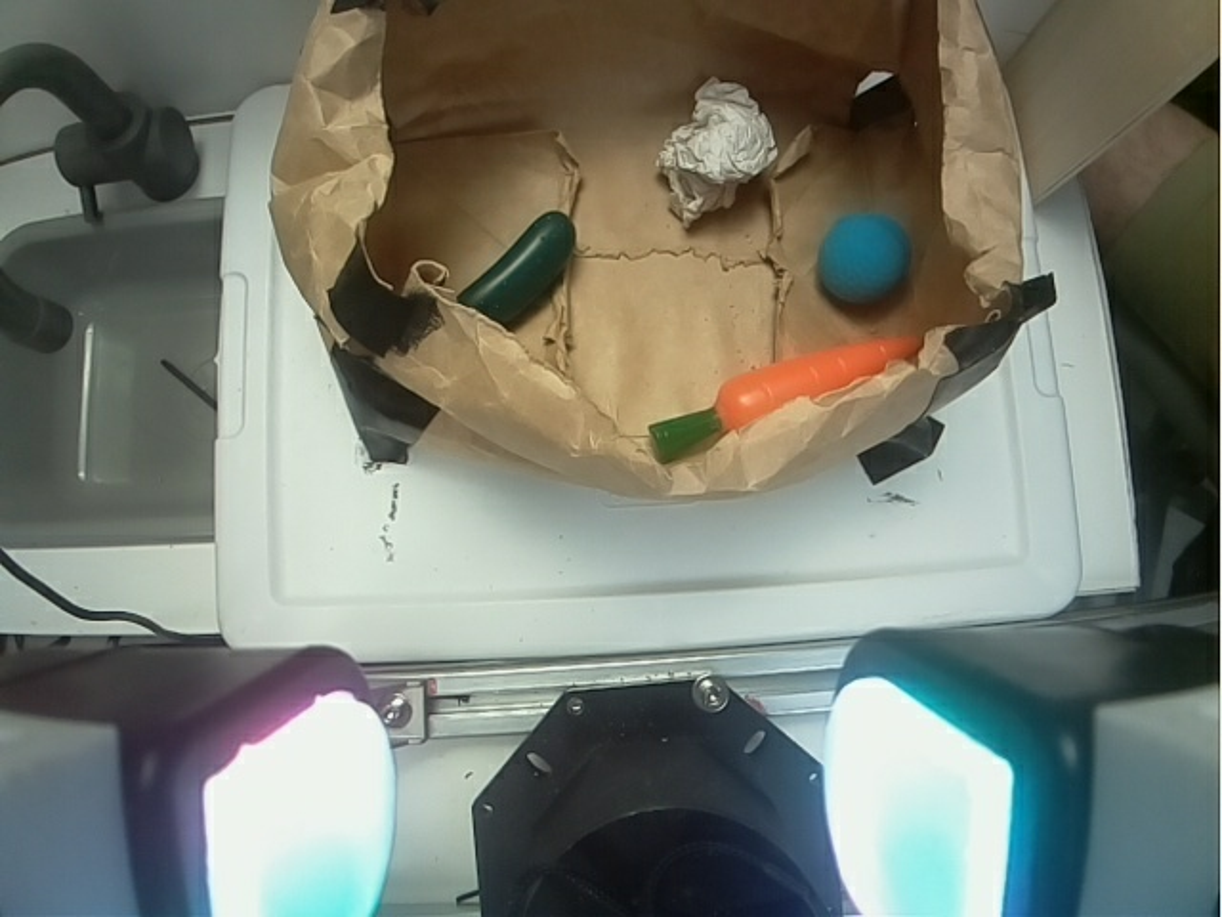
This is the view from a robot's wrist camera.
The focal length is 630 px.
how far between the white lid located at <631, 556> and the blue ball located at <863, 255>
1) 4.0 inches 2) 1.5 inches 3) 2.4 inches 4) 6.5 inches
4
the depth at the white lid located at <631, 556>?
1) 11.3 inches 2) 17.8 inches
1
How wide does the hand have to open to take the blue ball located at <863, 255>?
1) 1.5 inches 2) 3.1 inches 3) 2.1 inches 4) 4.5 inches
1
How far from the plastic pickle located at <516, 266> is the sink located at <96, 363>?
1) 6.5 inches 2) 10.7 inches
2
